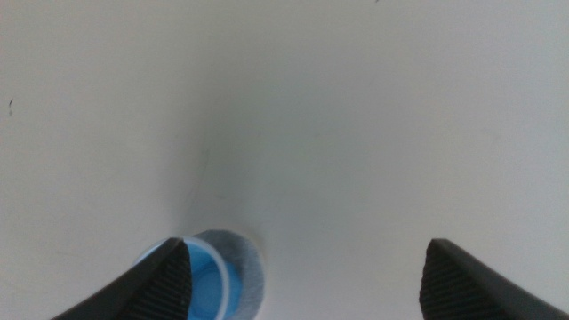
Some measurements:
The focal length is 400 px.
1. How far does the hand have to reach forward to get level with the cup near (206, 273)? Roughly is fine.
0.17 meters.
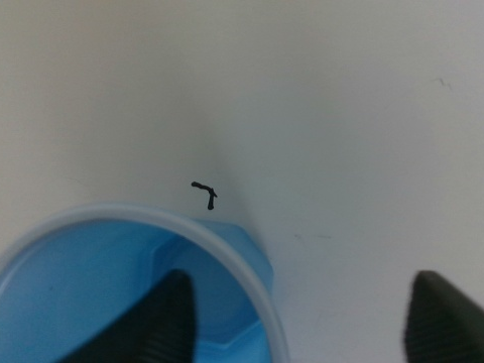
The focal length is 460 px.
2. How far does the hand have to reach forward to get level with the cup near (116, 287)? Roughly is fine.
0.04 meters.
